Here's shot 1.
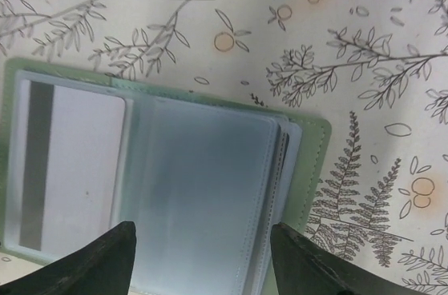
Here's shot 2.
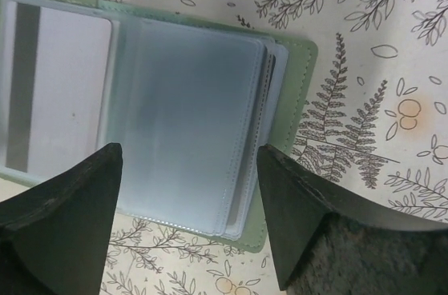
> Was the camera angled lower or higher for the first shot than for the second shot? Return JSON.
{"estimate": "higher"}
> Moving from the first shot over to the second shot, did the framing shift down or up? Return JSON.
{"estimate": "down"}
